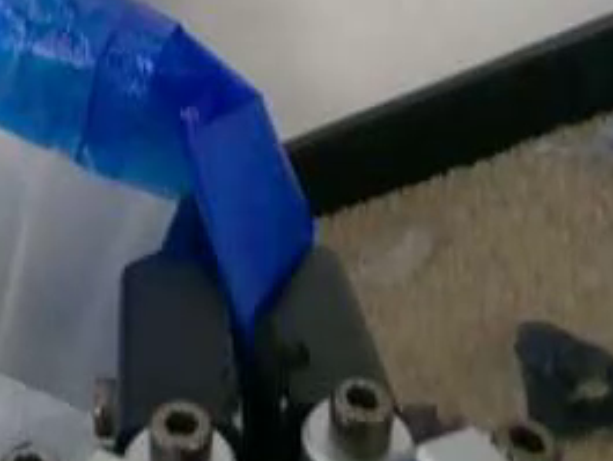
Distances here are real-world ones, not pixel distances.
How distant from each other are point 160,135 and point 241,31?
0.397 m

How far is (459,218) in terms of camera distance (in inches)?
20.14

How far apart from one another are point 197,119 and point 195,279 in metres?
0.018

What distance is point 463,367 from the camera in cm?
43.4

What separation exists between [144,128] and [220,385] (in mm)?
33

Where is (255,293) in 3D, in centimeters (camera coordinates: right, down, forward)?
(-0.8, 0.7, 11.0)

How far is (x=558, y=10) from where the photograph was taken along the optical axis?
511 millimetres

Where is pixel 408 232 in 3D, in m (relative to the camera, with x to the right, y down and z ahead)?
(0.062, 0.001, 0.516)

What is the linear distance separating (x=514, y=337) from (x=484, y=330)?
0.016 meters

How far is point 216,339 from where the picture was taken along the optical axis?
103 mm

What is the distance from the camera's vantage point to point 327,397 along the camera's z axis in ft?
0.323

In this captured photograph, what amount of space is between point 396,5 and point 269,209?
403 millimetres

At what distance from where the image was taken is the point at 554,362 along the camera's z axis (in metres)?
0.416

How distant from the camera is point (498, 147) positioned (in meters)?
0.537

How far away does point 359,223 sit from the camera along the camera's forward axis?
536 millimetres

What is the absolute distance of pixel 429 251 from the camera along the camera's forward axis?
50.1cm

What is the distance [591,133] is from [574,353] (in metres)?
0.147

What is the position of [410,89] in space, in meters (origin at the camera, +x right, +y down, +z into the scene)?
(0.065, -0.071, 0.526)
